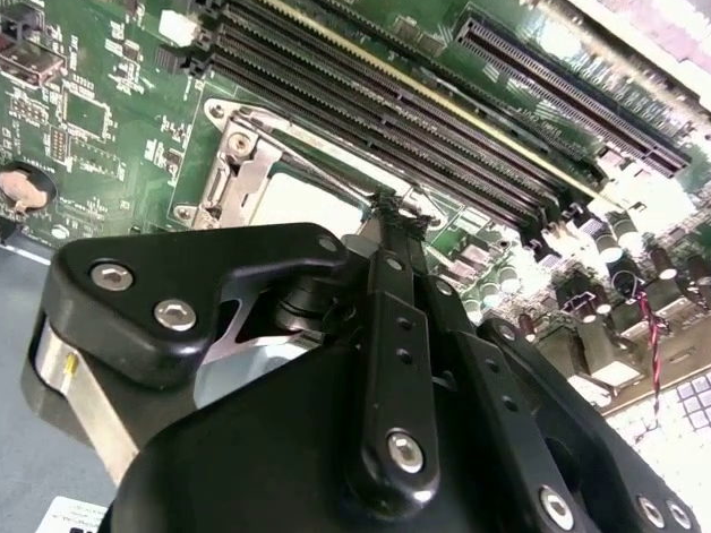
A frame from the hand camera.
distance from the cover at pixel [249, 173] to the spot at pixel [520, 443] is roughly 134 mm
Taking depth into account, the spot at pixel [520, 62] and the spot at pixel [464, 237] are 77 mm apart.
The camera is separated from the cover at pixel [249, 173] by 170 mm.
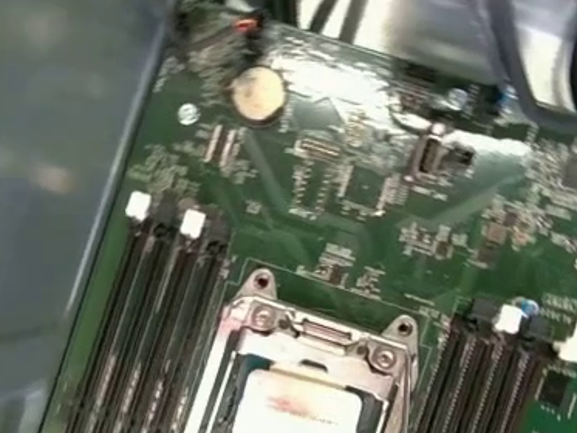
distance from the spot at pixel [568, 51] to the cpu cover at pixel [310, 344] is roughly 154 mm
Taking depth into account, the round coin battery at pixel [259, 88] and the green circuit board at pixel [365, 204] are 59 mm apart.
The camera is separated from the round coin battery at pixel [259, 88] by 232 mm.
